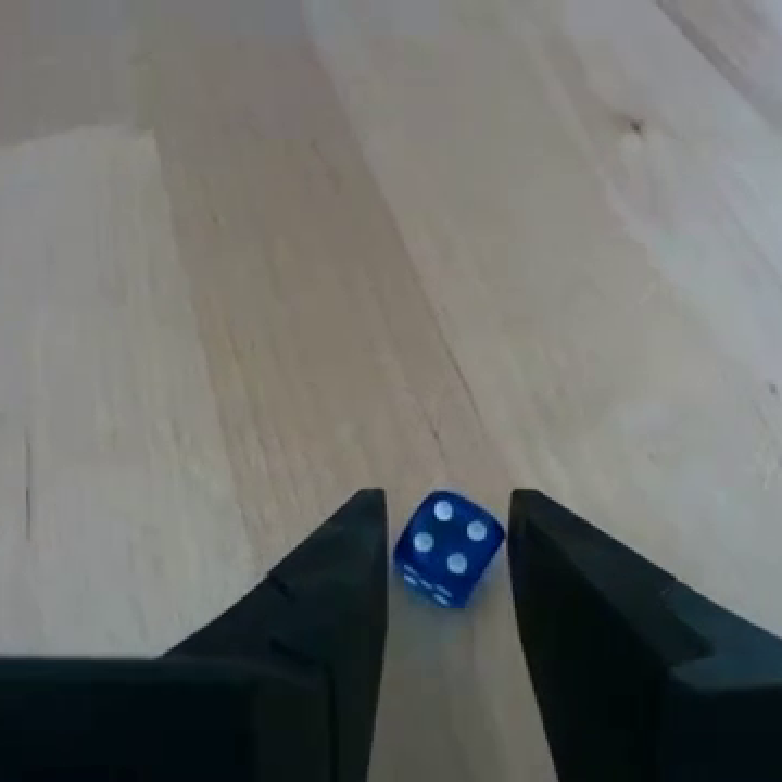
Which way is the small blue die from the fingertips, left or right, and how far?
Right 2 millimeters
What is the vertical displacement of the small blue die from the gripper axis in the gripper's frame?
Down 4 millimeters
